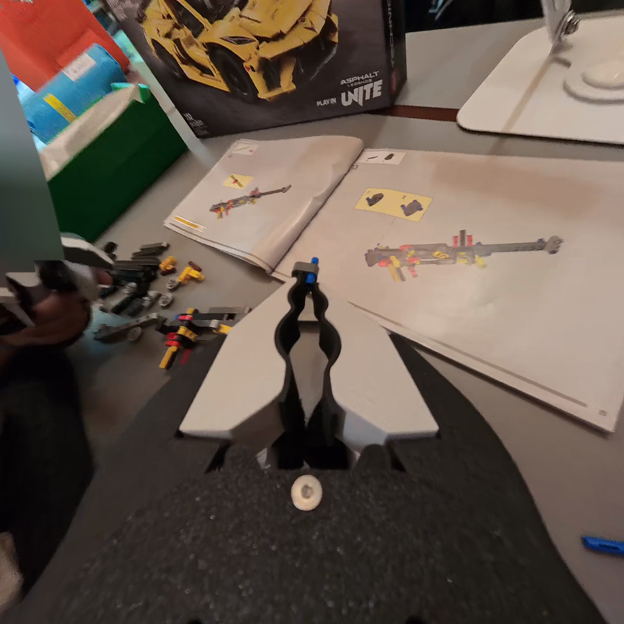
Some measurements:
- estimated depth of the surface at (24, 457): 26 centimeters
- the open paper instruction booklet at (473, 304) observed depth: 19 centimeters
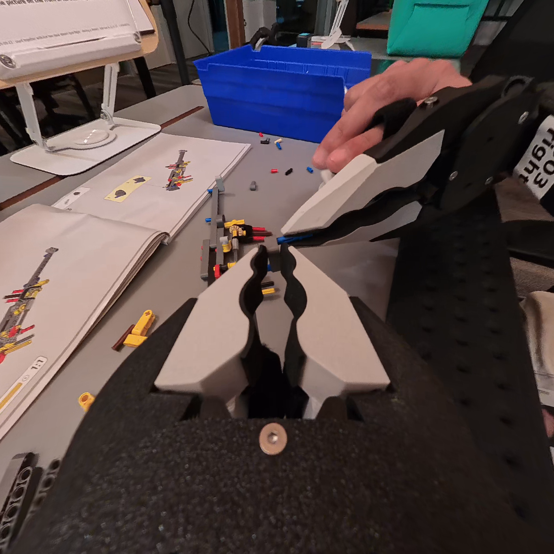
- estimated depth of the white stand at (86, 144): 43 centimeters
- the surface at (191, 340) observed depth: 8 centimeters
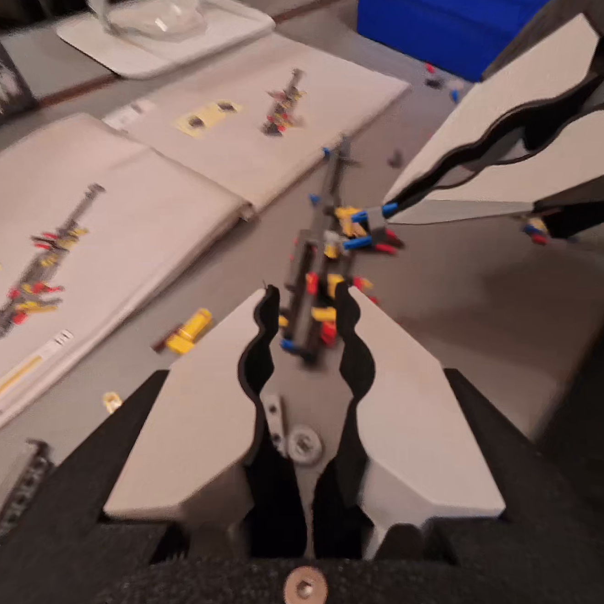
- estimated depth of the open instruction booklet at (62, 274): 26 centimeters
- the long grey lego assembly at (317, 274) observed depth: 23 centimeters
